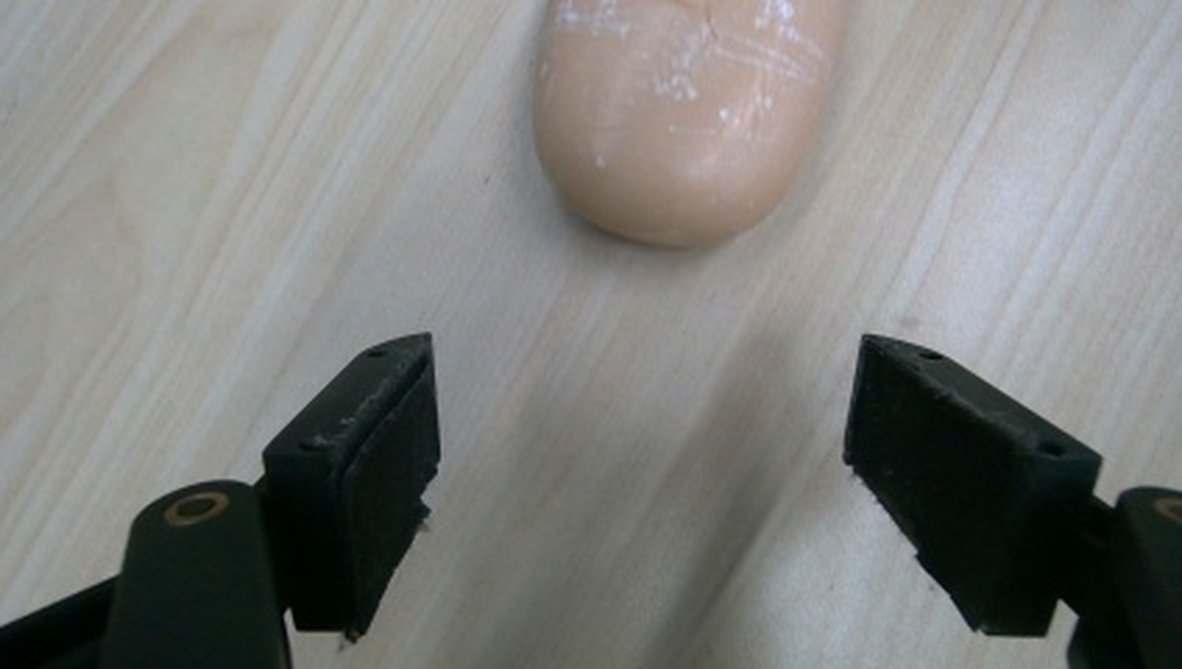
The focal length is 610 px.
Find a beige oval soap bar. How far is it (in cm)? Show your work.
Position in the image: (684, 82)
Edges: (536, 122), (820, 122)
Size in the image = 820 − 536 = 284 px
True size ≈ 5.4 cm
Depth = focal length × true size / size in the image = 610 × 5.4 / 284 = 11.6 cm
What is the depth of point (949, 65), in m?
0.13
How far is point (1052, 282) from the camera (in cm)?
12.6
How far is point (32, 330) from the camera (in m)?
0.14
